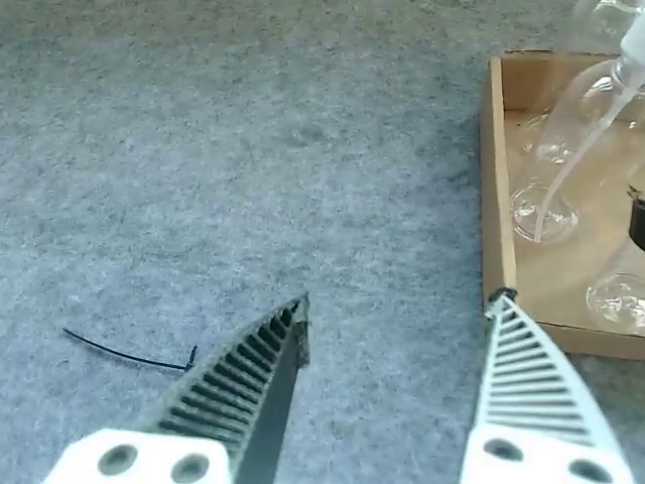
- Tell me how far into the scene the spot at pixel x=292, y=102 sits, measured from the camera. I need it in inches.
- Its depth is about 11.9 inches.
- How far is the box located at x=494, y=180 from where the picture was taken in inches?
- It's about 8.6 inches away.
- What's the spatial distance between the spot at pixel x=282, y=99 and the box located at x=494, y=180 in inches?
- It comes to 6.1 inches.
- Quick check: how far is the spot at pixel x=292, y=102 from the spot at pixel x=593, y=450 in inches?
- About 10.6 inches, straight-line.
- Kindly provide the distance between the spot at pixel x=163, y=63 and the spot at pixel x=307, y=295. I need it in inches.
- Close to 8.3 inches.
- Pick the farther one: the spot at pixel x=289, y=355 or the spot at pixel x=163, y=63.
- the spot at pixel x=163, y=63
